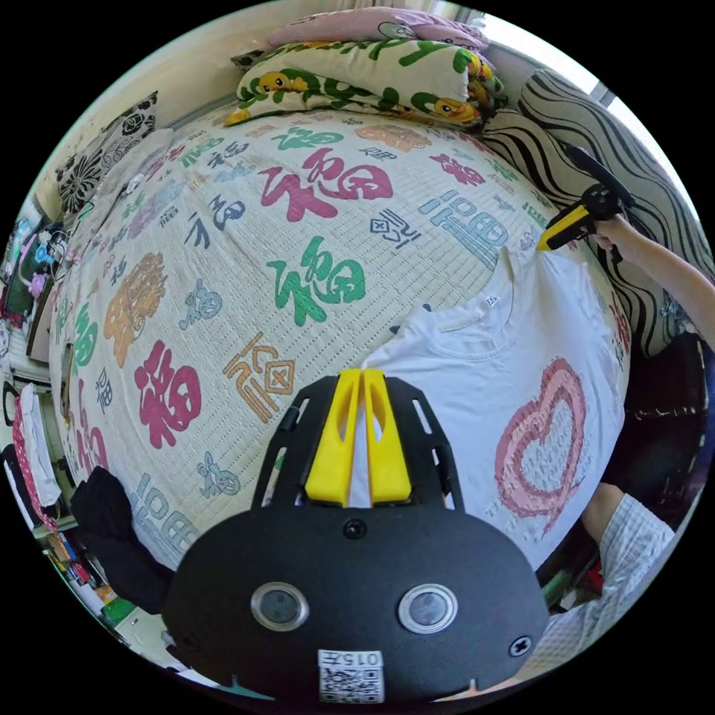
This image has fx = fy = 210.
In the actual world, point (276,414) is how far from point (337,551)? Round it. 18 centimetres
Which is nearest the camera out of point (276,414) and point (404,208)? point (276,414)
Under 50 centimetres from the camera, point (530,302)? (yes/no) yes
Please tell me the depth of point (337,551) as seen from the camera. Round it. 4 centimetres
